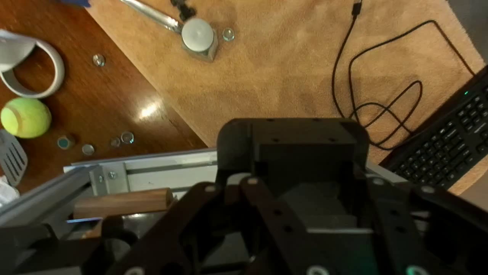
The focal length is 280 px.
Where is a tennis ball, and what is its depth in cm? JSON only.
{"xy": [26, 117], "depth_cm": 42.2}
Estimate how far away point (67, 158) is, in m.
0.504
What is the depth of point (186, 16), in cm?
46.2
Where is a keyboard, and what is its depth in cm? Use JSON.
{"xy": [450, 141], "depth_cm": 52.4}
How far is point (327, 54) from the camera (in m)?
0.500
